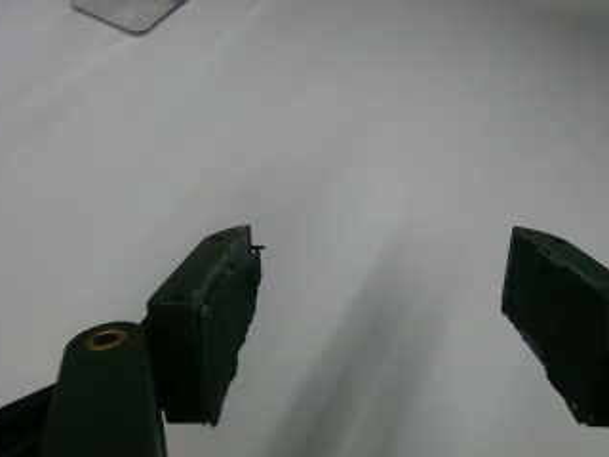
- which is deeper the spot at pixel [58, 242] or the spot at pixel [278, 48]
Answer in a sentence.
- The spot at pixel [278, 48], it's more distant.
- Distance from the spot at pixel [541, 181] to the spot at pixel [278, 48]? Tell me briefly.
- Around 16.6 centimeters, point to point.
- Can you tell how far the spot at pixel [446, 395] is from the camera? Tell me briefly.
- Looks like 15.6 centimeters.
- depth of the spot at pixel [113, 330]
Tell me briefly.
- 7.2 centimeters or so.
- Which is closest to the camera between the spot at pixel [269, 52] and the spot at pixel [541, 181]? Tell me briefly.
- Should be the spot at pixel [541, 181].
